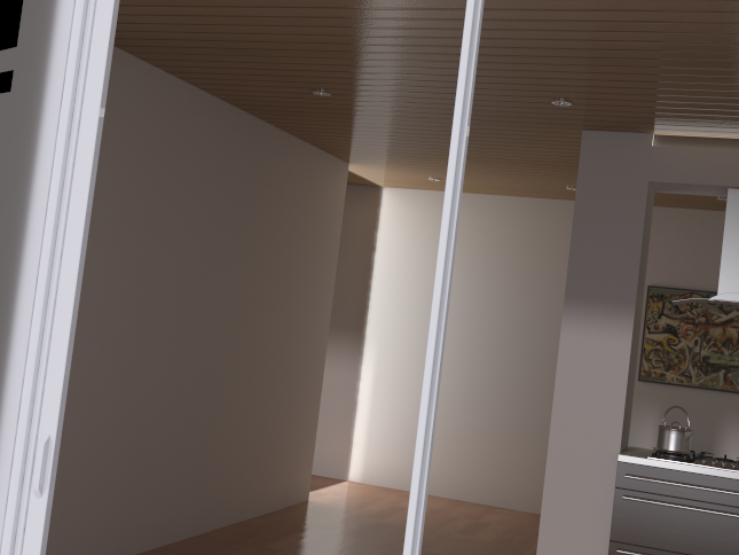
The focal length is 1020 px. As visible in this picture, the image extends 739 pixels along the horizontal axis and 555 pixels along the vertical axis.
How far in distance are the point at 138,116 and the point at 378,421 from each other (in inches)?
178

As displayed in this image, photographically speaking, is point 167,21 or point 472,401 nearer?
point 167,21

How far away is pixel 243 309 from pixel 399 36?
9.40ft

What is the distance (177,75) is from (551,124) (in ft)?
6.97

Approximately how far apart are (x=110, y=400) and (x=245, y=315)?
1496 mm

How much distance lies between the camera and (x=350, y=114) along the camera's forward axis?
6.17 meters

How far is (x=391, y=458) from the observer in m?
9.13

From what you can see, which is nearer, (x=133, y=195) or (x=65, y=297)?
(x=65, y=297)

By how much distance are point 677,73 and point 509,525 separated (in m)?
4.56

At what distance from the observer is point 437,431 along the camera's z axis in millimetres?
9002

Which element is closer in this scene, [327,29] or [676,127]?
[327,29]

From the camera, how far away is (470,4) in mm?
2489

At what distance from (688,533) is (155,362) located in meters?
3.07

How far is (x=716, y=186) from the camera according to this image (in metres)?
5.55

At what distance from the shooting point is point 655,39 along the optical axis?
13.0 ft

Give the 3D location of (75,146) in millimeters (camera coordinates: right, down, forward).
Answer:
(-819, -366, 2858)

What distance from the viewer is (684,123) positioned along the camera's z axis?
531cm

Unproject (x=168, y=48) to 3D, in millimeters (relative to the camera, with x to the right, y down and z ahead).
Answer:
(-998, -1140, 5095)

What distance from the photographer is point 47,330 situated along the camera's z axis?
9.32 feet

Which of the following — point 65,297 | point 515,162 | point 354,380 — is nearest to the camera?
point 65,297

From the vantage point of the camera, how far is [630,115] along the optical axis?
528 cm

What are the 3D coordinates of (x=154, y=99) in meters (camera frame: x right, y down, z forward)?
(-1.17, -0.97, 5.56)

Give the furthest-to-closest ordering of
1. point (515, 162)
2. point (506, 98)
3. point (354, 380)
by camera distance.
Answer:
point (354, 380), point (515, 162), point (506, 98)
